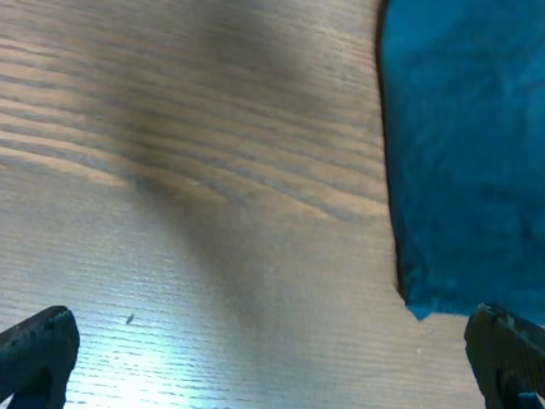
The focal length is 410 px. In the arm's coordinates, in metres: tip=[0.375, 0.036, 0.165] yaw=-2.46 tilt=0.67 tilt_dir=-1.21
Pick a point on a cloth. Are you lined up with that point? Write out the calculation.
Cloth: at (531, 141)
Spot straight below the gripper: (205, 279)
Gap right in the image ≈ 0.244 m
Gap up in the image ≈ 0.104 m
Image right, in the arm's axes = (cos(yaw), sin(yaw)) = (cos(-2.46), sin(-2.46)) = (-0.777, -0.630)
Image up, in the arm's axes = (-sin(yaw), cos(yaw)) = (0.630, -0.777)
Move = gap right × image right + gap up × image up = 0.244 × (-0.777, -0.630) + 0.104 × (0.630, -0.777) = (-0.124, -0.235) m
Goal = tip + move = (0.375, 0.036) + (-0.124, -0.235) = (0.251, -0.199) m
Distance to move = √((-0.124)² + (-0.235)²) = 0.266 m
Lined up (within 0.02 m)? 0.266 ≥ 0.02, so no
